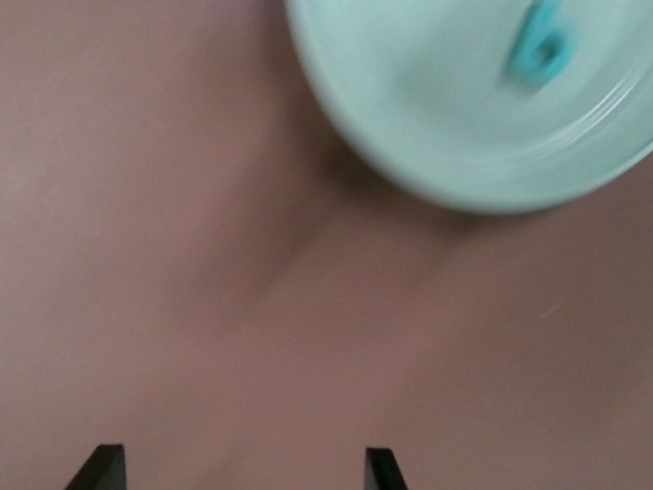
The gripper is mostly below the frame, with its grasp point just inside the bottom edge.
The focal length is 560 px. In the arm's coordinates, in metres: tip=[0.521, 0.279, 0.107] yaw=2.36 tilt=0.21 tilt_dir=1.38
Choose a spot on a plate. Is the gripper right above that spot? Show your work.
Plate: pixel (502, 62)
Going straight down, the gripper lands at: (233, 325)
Gap right in the picture ~ 0.122 m
Gap up in the picture ~ 0.120 m
Picture right, in the arm's axes = (cos(yaw), sin(yaw)) = (cos(2.36), sin(2.36)) = (-0.710, 0.704)
Picture up, in the arm's axes = (-sin(yaw), cos(yaw)) = (-0.704, -0.710)
Move = gap right * picture right + gap up * picture up = 0.122 * (-0.710, 0.704) + 0.120 * (-0.704, -0.710) = (-0.171, 0.001) m
Target = tip + move = (0.521, 0.279) + (-0.171, 0.001) = (0.350, 0.280) m
Distance to move = sqrt((-0.171)**2 + 0.001**2) = 0.171 m
Lined up (within 0.02 m)? 0.171 >= 0.02, so no
